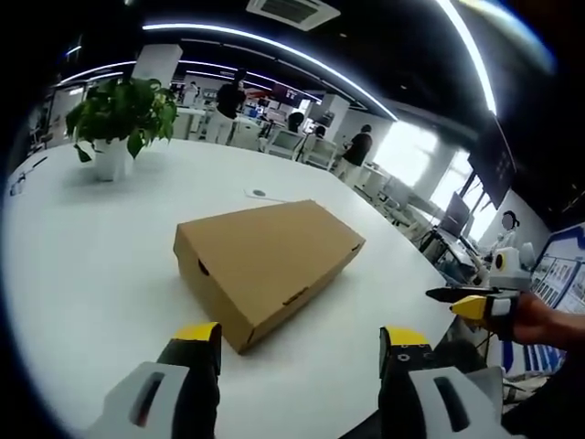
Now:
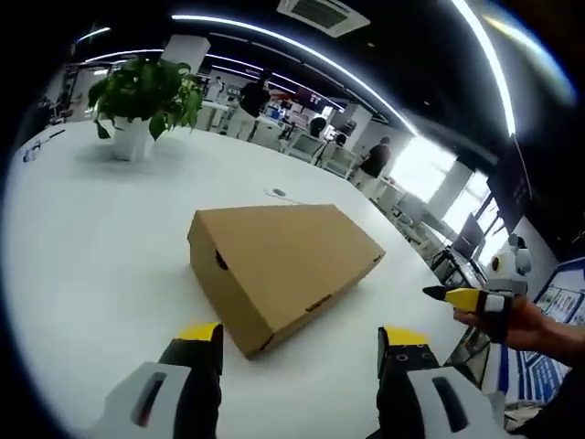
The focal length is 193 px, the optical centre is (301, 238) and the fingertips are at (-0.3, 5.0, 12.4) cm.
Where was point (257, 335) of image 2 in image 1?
[243, 331]
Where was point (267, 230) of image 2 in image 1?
[244, 234]
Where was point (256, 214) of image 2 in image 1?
[233, 220]
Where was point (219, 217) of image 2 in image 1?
[200, 227]
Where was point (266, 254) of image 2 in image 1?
[244, 256]
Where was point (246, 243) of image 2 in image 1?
[225, 249]
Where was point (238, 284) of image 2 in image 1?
[220, 288]
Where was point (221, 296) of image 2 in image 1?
[208, 299]
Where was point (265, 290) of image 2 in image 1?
[245, 289]
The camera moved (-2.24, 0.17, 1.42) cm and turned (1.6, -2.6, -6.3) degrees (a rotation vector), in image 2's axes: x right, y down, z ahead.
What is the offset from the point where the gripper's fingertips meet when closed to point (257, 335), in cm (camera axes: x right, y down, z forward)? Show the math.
Match in image 1: (243, 331)
Lens distortion: too large to triangulate
Depth ≈ 14.9 cm
Right of the camera ≈ -3.8 cm
Down from the camera ≈ 8.3 cm
Offset = (right, down, depth) - fingertips = (-3.8, 8.3, 14.9) - (-0.3, 5.0, 12.4) = (-3.5, 3.3, 2.5) cm
Is that point where the fingertips would close? no
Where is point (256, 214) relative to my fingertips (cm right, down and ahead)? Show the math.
Match in image 1: (233, 220)
Lens distortion: too large to triangulate
Depth ≈ 24.3 cm
Right of the camera ≈ -5.8 cm
Down from the camera ≈ -3.1 cm
Offset = (right, down, depth) - fingertips = (-5.8, -3.1, 24.3) - (-0.3, 5.0, 12.4) = (-5.5, -8.1, 11.9) cm
Is that point where the fingertips would close? no
